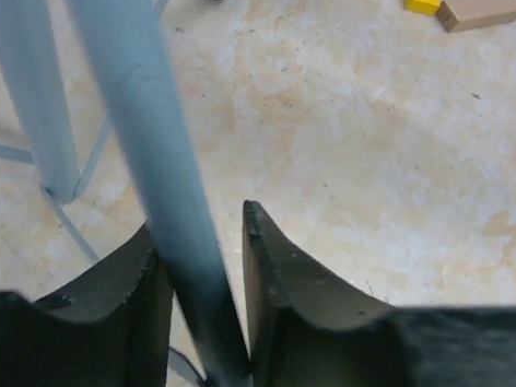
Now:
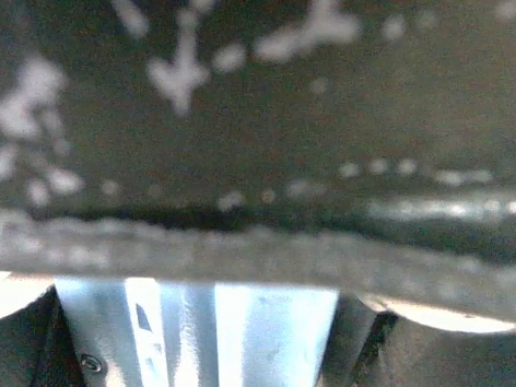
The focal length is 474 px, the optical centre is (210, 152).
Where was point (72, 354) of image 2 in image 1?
on the gripper
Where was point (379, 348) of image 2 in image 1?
on the gripper
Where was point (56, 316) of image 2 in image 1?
on the gripper
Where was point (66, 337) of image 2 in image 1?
on the gripper
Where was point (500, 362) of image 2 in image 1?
on the gripper
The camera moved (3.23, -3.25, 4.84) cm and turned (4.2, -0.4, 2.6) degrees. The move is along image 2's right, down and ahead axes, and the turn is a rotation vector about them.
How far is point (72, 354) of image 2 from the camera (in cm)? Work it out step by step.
Match in image 1: it moves with the camera, so can't triangulate
Depth ≈ 8.5 cm
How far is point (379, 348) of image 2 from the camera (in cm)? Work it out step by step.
Match in image 1: it moves with the camera, so can't triangulate
Depth ≈ 7.2 cm
